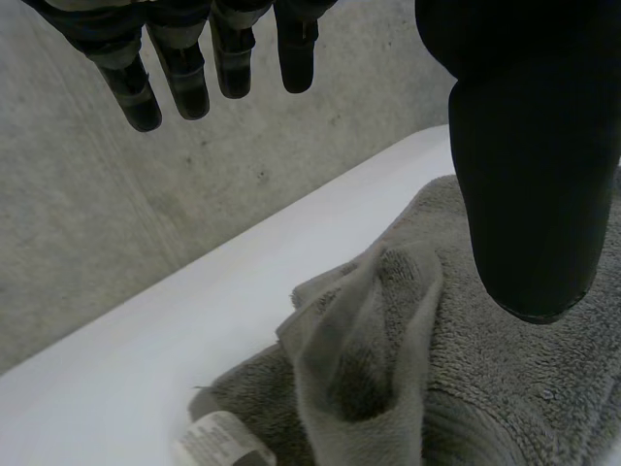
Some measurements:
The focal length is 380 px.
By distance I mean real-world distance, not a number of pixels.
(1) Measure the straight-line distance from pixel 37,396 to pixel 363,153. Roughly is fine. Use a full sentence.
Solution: Pixel 37,396 and pixel 363,153 are 696mm apart.
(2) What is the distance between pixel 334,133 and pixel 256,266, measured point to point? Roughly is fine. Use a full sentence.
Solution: The direct distance between pixel 334,133 and pixel 256,266 works out to 392mm.
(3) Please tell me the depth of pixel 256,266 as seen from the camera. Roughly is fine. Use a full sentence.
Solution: Relative to the camera, pixel 256,266 sits at a depth of 523mm.
